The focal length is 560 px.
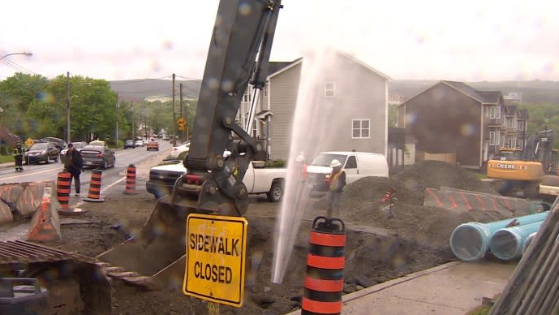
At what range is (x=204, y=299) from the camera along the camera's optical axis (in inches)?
171

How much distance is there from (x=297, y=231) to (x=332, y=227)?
631cm

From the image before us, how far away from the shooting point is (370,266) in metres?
10.00

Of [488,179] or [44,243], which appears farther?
[488,179]

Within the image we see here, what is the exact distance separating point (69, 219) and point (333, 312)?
9213 millimetres

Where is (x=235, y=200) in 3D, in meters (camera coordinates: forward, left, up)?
(7.06, 0.55, -0.55)

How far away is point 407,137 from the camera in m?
59.8

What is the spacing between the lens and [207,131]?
680cm

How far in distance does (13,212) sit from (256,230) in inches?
226

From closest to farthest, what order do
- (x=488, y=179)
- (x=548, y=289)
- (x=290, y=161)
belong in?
(x=548, y=289)
(x=290, y=161)
(x=488, y=179)

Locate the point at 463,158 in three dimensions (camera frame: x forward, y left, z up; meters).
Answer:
(60.32, -19.71, -0.13)

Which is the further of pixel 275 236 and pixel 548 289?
pixel 275 236

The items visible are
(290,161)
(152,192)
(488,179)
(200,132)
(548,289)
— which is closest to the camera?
(548,289)

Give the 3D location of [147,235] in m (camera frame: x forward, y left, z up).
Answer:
(7.57, 1.79, -1.05)

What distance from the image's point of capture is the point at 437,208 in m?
15.0

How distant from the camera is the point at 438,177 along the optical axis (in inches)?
859

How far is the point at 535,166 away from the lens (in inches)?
938

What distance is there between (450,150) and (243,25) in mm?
56339

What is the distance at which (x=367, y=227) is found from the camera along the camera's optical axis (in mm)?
12349

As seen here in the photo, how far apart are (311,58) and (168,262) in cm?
725

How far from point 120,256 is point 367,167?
1522 cm

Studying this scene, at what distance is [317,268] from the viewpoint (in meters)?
5.26
